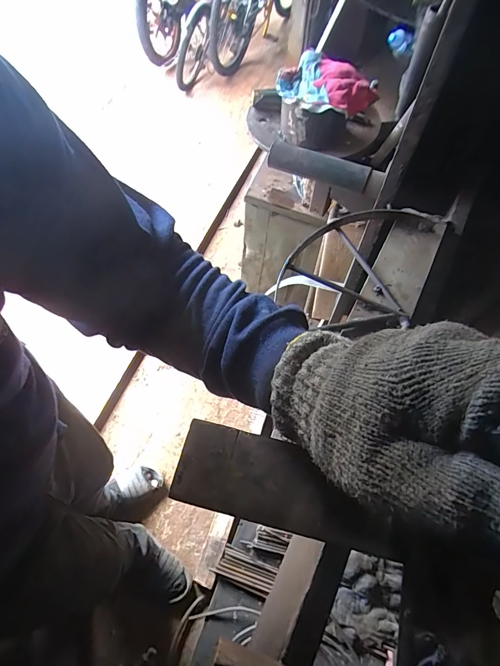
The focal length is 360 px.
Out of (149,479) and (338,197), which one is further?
(149,479)

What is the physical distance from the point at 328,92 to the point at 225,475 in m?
0.585

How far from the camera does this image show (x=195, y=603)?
0.971 metres

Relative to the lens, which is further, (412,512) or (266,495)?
(266,495)

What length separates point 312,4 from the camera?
202.2 centimetres

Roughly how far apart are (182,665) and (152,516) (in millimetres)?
363

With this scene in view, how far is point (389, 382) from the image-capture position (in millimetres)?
146

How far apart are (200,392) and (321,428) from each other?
3.724 ft

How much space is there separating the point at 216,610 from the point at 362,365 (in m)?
0.718

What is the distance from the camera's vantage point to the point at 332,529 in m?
0.205

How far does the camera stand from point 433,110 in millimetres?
352

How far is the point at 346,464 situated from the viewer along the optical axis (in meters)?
0.154

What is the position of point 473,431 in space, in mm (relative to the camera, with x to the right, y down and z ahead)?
(78, 35, 126)

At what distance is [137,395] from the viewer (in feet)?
4.250

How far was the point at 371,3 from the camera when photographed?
2032 mm

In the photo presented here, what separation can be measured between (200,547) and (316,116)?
3.636 feet

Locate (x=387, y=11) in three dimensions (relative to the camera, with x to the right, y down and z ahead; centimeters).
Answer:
(70.9, -165.8, 185.2)

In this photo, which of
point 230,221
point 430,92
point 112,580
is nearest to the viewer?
point 430,92

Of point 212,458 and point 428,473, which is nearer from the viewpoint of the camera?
point 428,473

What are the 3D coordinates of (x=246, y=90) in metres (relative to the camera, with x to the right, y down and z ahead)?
(-0.022, -1.559, 2.303)

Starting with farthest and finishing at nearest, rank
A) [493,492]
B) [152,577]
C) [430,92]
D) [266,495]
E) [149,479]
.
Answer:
[149,479]
[152,577]
[430,92]
[266,495]
[493,492]

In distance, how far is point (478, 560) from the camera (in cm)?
17.6

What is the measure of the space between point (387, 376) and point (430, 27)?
0.733 meters
